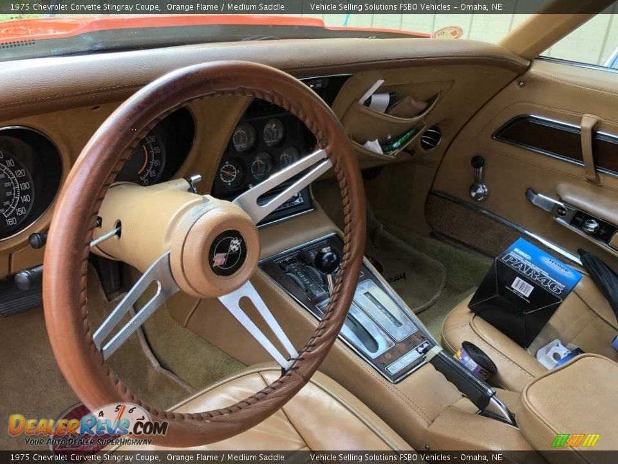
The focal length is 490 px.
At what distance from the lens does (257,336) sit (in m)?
0.87

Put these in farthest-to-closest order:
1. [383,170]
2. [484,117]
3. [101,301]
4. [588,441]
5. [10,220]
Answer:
[383,170] → [484,117] → [101,301] → [10,220] → [588,441]

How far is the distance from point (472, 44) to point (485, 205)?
0.65 m

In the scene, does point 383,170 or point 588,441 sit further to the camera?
point 383,170

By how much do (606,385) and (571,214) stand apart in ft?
2.96

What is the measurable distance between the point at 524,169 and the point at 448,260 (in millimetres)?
497

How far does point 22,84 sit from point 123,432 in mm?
579

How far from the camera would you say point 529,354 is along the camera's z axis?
4.42ft

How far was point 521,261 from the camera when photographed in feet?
4.66

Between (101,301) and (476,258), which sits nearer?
(101,301)

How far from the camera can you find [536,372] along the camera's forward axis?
1272 millimetres

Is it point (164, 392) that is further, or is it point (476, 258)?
point (476, 258)

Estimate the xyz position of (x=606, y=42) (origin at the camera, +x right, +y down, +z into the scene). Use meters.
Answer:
(1.04, -0.66, 1.70)

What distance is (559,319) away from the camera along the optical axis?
4.67 ft

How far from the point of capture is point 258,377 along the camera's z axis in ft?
3.72

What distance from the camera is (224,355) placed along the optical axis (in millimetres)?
1491

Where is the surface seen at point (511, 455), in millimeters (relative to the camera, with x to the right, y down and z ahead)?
(356, 393, 854)

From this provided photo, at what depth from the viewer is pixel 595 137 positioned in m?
1.53

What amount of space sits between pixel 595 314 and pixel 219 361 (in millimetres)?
1140

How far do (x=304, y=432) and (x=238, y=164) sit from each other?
2.43 feet

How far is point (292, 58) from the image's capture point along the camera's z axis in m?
1.11

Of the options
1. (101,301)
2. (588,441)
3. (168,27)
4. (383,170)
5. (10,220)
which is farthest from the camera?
(383,170)

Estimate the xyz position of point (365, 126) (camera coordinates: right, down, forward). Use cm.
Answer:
(18, -33, 154)
